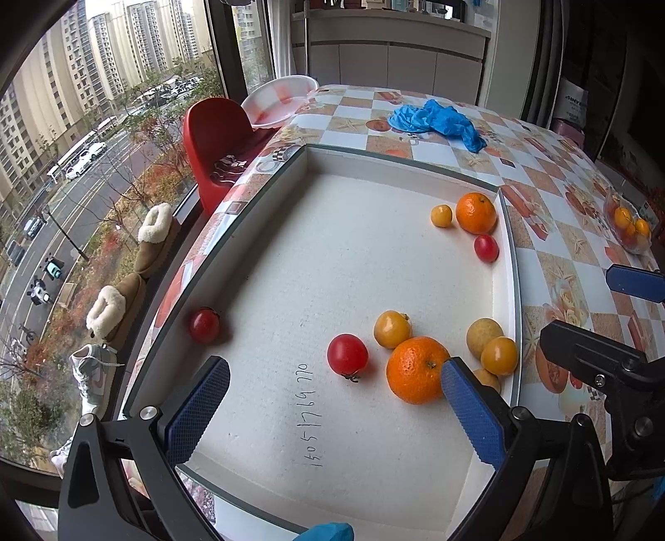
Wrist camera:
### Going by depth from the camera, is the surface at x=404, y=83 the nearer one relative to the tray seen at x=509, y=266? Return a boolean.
false

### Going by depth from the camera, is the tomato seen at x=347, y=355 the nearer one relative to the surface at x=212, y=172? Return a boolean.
true

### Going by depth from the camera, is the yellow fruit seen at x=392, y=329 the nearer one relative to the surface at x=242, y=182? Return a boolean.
true

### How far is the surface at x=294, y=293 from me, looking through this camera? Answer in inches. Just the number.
7.2

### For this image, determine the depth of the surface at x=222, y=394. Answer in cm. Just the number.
9.7

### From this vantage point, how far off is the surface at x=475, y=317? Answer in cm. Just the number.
16.7

